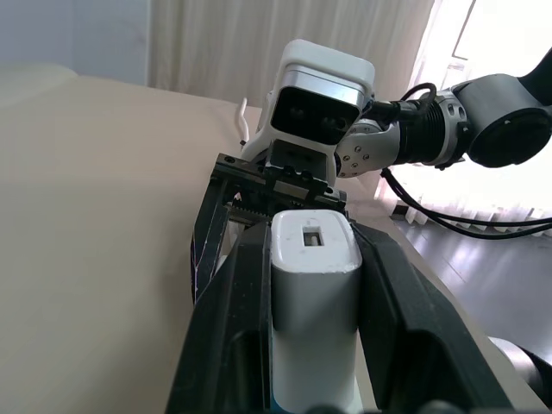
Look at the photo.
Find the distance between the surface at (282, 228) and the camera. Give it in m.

~0.094 metres

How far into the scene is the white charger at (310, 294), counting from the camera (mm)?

~78 millimetres

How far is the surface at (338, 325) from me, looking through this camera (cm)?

~8.3 centimetres

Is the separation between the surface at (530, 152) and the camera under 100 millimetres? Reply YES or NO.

NO

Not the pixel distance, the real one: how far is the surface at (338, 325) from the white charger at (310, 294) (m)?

~0.012 metres

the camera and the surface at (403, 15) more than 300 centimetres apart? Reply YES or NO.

NO

